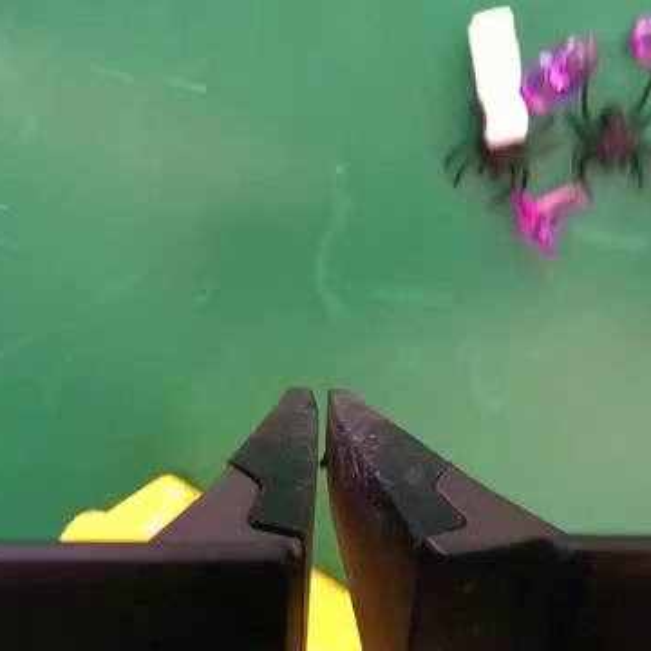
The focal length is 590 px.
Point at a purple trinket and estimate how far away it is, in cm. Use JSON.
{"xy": [554, 80], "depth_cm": 17.3}
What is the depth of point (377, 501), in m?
0.072
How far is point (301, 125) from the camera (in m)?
0.187
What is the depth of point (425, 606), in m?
0.058
